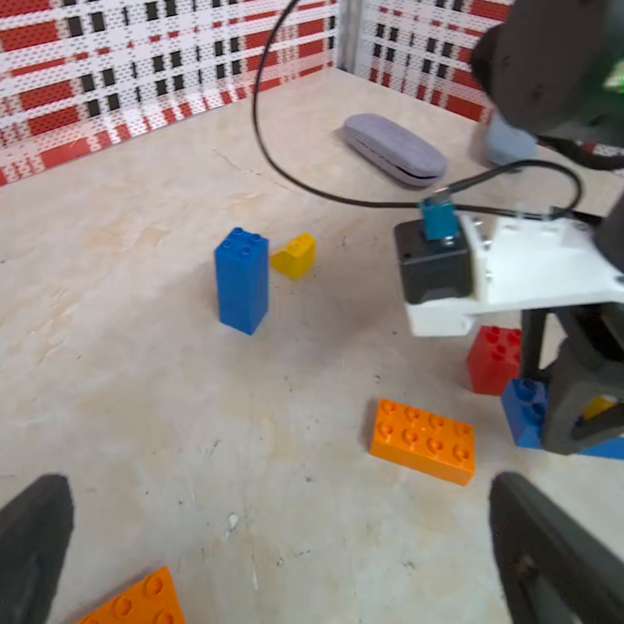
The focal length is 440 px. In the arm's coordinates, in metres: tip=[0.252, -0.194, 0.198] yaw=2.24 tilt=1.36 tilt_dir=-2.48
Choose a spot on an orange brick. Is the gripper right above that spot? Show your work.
Orange brick: at (422, 440)
Going straight down, the gripper lands: below the image
Error right in the image ≈ 0.099 m
Error up in the image ≈ 0.105 m
Image right, in the arm's axes = (cos(yaw), sin(yaw)) = (cos(2.24), sin(2.24)) = (-0.620, 0.784)
Image up, in the arm's axes = (-sin(yaw), cos(yaw)) = (-0.784, -0.620)
Move = error right × image right + error up × image up = 0.099 × (-0.620, 0.784) + 0.105 × (-0.784, -0.620) = (-0.144, 0.013) m
Target = tip + move = (0.252, -0.194) + (-0.144, 0.013) = (0.108, -0.181) m
Length of the move = √((-0.144)² + 0.013²) = 0.145 m
Lined up (within 0.02 m)? 0.145 ≥ 0.02, so no
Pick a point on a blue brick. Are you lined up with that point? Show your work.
Blue brick: at (241, 258)
Going straight down, the gripper lands: below the image
Error right in the image ≈ -0.023 m
Error up in the image ≈ 0.206 m
Image right, in the arm's axes = (cos(yaw), sin(yaw)) = (cos(2.24), sin(2.24)) = (-0.620, 0.784)
Image up, in the arm's axes = (-sin(yaw), cos(yaw)) = (-0.784, -0.620)
Move = error right × image right + error up × image up = -0.023 × (-0.620, 0.784) + 0.206 × (-0.784, -0.620) = (-0.147, -0.146) m
Target = tip + move = (0.252, -0.194) + (-0.147, -0.146) = (0.105, -0.340) m
Length of the move = √((-0.147)² + (-0.146)²) = 0.207 m
Lined up (within 0.02 m)? 0.207 ≥ 0.02, so no
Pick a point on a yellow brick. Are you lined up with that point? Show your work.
Yellow brick: at (292, 260)
Going straight down, the gripper lands: below the image
Error right in the image ≈ 0.019 m
Error up in the image ≈ 0.266 m
Image right, in the arm's axes = (cos(yaw), sin(yaw)) = (cos(2.24), sin(2.24)) = (-0.620, 0.784)
Image up, in the arm's axes = (-sin(yaw), cos(yaw)) = (-0.784, -0.620)
Move = error right × image right + error up × image up = 0.019 × (-0.620, 0.784) + 0.266 × (-0.784, -0.620) = (-0.220, -0.150) m
Target = tip + move = (0.252, -0.194) + (-0.220, -0.150) = (0.032, -0.344) m
Length of the move = √((-0.220)² + (-0.150)²) = 0.266 m
Lined up (within 0.02 m)? 0.266 ≥ 0.02, so no
